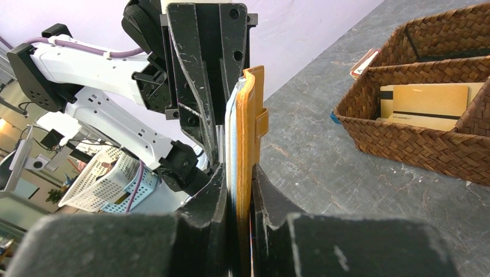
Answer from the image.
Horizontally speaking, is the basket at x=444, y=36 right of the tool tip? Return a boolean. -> true
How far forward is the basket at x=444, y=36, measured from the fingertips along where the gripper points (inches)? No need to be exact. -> about 10 inches
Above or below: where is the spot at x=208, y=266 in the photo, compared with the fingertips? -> below
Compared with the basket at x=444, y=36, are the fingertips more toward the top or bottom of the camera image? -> bottom
